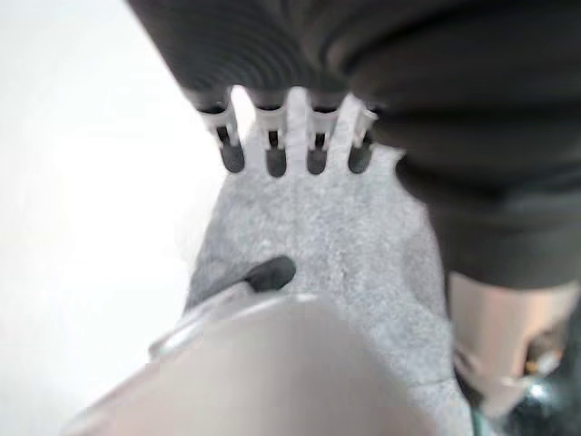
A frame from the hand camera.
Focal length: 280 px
Which sits in front relative to the camera, pixel 158,232 or pixel 515,40?
A: pixel 515,40
B: pixel 158,232
A

Pixel 203,63 vs pixel 455,318, which is nearer the lens?
A: pixel 455,318
B: pixel 203,63
B

Say the depth of pixel 489,384.
A: 13 centimeters
B: 8 centimeters
A

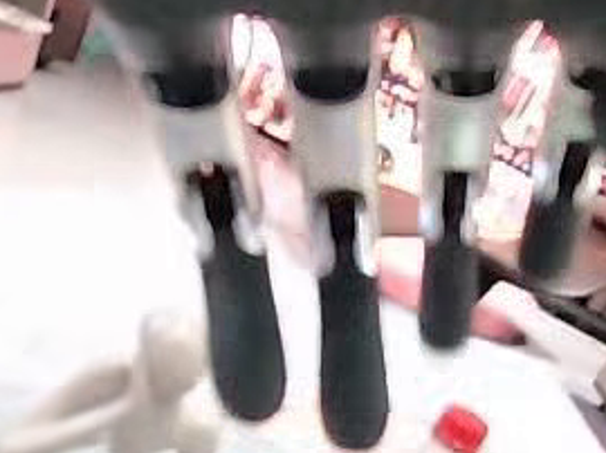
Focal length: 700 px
Pixel 243,357 vs pixel 243,211, which is nearer the lens?
A: pixel 243,211
B: pixel 243,357
A

Say the depth of pixel 472,158.
A: 22 centimeters
B: 7 centimeters
C: 39 centimeters
D: 12 centimeters
D

